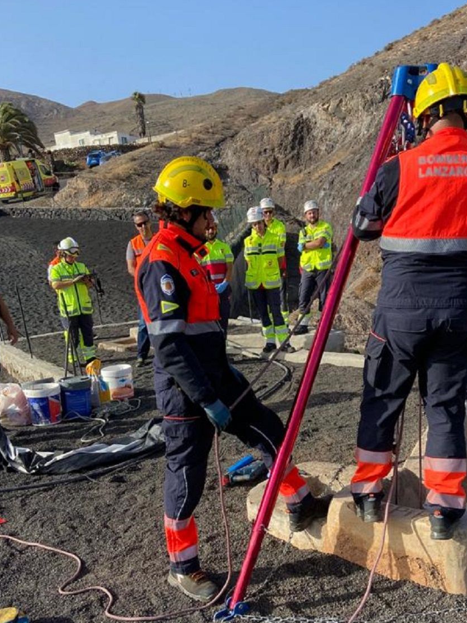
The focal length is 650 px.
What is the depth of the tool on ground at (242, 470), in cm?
478.5
